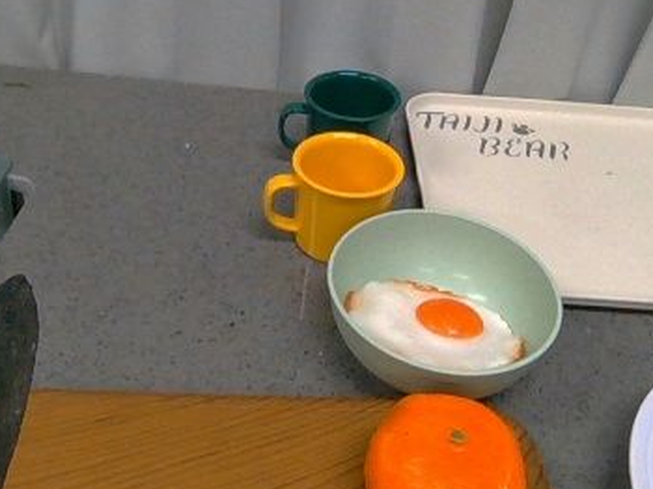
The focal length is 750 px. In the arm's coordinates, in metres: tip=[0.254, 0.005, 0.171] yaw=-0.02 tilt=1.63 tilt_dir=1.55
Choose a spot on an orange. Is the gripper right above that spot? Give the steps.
Orange: at (446, 475)
Spot straight below the gripper: below the image
Error right in the image ≈ 0.070 m
Error up in the image ≈ 0.140 m
Image right, in the arm's axes = (cos(yaw), sin(yaw)) = (cos(-0.02), sin(-0.02)) = (1.000, -0.020)
Image up, in the arm's axes = (-sin(yaw), cos(yaw)) = (0.020, 1.000)
Move = error right × image right + error up × image up = 0.070 × (1.000, -0.020) + 0.140 × (0.020, 1.000) = (0.073, 0.139) m
Goal = tip + move = (0.254, 0.005) + (0.073, 0.139) = (0.327, 0.144) m
Length of the move = √(0.073² + 0.139²) = 0.157 m
Lined up (within 0.02 m)? 0.157 ≥ 0.02, so no
